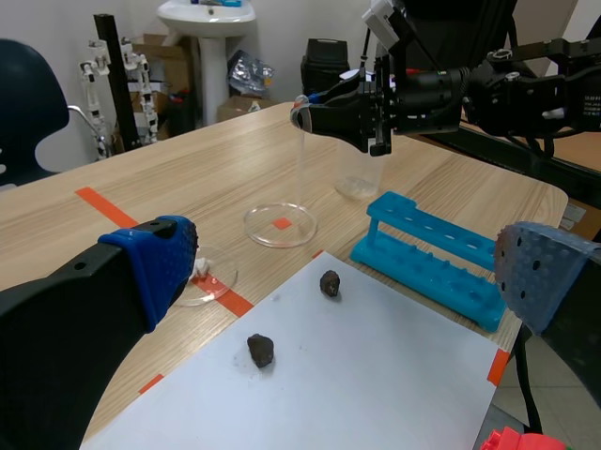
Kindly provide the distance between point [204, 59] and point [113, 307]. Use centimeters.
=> 200.2
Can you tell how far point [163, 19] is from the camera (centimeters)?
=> 165.5
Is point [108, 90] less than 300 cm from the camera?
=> yes
